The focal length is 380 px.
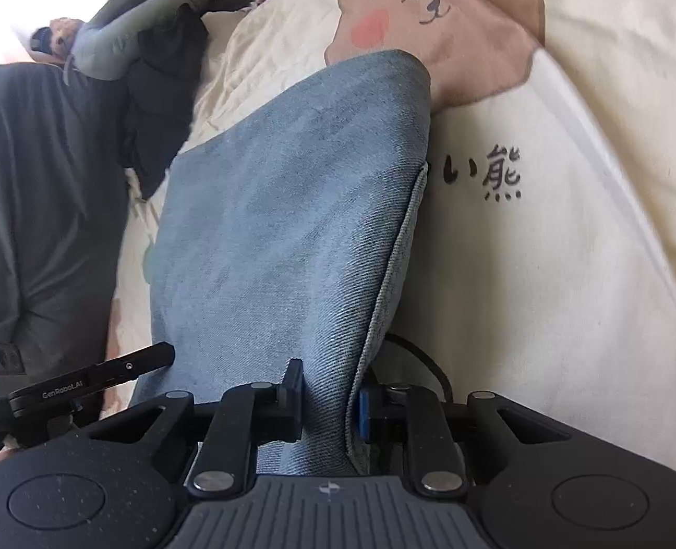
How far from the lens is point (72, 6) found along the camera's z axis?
1.698ft

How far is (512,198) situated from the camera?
0.151 m

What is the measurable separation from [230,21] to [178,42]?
0.072m

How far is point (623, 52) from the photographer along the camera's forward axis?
0.117m

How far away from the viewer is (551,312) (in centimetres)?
13.0

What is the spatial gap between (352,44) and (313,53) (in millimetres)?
50

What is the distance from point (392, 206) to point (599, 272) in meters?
0.078

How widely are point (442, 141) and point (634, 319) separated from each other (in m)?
0.122

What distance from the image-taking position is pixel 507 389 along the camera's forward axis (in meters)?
0.136

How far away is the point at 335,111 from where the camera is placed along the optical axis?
17.3 centimetres

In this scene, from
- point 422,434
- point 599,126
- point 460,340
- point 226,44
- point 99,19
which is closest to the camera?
point 422,434

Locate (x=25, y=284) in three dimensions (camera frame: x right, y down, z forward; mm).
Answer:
(-554, 13, 543)

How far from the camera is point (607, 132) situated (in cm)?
12.1

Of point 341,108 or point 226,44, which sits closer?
point 341,108

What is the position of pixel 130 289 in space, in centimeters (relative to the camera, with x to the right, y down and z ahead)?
(-32.2, 2.1, 55.5)

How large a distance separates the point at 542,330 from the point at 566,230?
39 millimetres

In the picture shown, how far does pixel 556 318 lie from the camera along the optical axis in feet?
0.420

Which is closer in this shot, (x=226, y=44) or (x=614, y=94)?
(x=614, y=94)

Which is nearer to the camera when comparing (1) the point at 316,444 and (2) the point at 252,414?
(2) the point at 252,414

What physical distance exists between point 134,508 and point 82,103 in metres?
0.699

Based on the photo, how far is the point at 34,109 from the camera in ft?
1.619

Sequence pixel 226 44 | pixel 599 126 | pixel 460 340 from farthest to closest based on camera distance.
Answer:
pixel 226 44
pixel 460 340
pixel 599 126

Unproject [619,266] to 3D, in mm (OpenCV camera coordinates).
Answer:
(98, -4, 112)
